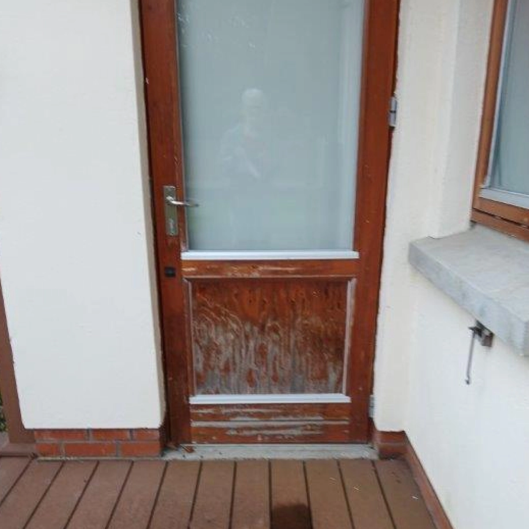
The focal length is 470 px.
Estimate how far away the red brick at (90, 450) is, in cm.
211.1
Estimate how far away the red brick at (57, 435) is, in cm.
209.6
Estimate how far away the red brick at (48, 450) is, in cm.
210.9
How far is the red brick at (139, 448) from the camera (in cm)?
210.7
